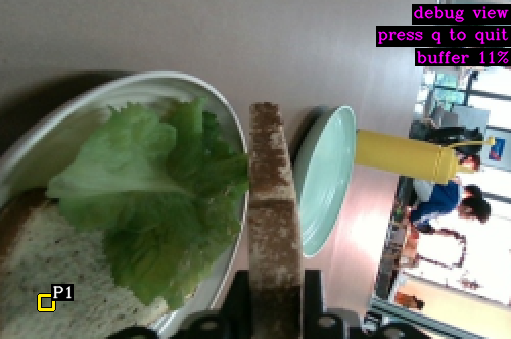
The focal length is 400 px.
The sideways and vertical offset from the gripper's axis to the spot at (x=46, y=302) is 4.1 inches to the left and 0.4 inches down.
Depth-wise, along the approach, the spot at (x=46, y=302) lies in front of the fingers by 0.4 inches.
